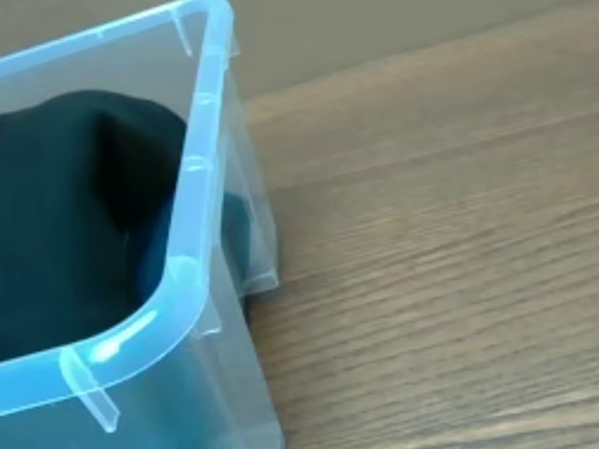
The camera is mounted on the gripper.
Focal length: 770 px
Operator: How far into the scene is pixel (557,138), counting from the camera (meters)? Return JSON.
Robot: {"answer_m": 0.449}
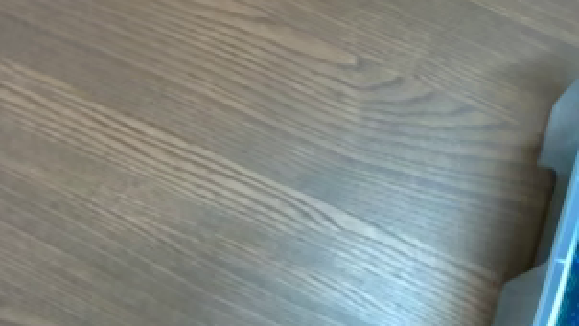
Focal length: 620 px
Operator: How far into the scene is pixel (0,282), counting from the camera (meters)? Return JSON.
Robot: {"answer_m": 0.465}
